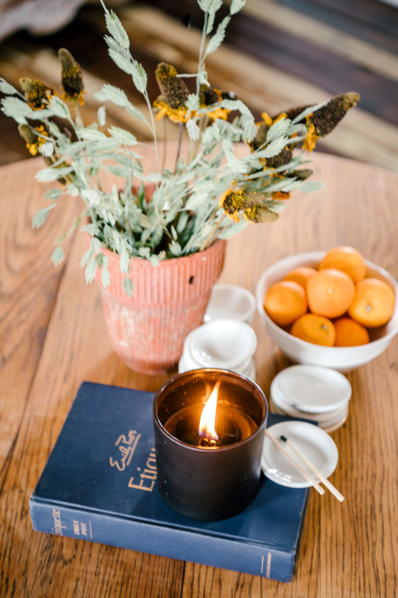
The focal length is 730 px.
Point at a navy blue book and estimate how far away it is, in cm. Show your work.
Pixel: (132, 502)
Edge pixels: (53, 451), (295, 554)
Span in pixels = √((295 - 53)² + (554 - 451)²) = 263 px
True span ≈ 23.7 cm
Depth = focal length · true span / span in pixels = 730 · 23.7 / 263 = 65.8 cm
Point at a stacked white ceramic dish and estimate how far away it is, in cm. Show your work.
Pixel: (312, 395)
Edge pixels: (271, 384), (348, 404)
Span in pixels = √((348 - 271)² + (404 - 384)²) = 80 px
True span ≈ 8.2 cm
Depth = focal length · true span / span in pixels = 730 · 8.2 / 80 = 74.8 cm
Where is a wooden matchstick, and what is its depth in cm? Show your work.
Pixel: (314, 470)
Edge pixels: (282, 436), (343, 500)
Span in pixels = √((343 - 282)² + (500 - 436)²) = 88 px
True span ≈ 8.0 cm
Depth = focal length · true span / span in pixels = 730 · 8.0 / 88 = 66.4 cm
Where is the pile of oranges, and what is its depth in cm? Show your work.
Pixel: (331, 300)
Edge pixels: (264, 304), (394, 297)
Span in pixels = √((394 - 264)² + (304 - 297)²) = 130 px
True span ≈ 14.2 cm
Depth = focal length · true span / span in pixels = 730 · 14.2 / 130 = 79.7 cm
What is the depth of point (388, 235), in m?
1.023
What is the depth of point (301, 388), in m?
0.757
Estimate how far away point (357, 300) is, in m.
0.801
